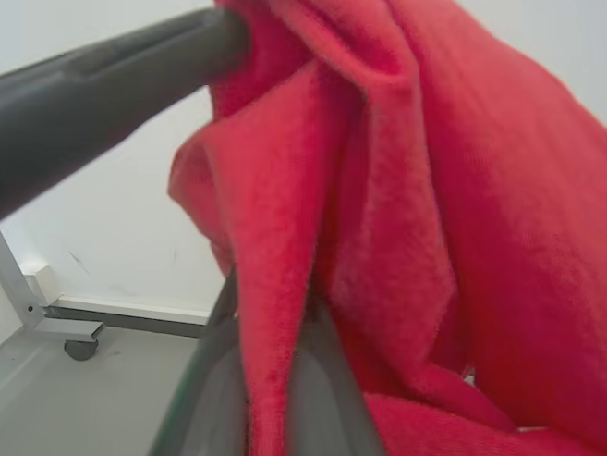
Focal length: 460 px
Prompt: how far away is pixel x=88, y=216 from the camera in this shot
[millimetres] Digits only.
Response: 849

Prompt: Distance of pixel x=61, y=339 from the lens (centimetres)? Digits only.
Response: 96.7

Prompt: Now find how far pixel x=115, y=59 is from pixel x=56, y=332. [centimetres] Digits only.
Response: 95.9

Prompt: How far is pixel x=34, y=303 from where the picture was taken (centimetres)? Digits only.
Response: 89.2

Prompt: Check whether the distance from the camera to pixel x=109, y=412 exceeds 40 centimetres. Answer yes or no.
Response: yes

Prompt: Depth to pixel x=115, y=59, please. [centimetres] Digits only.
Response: 7.5

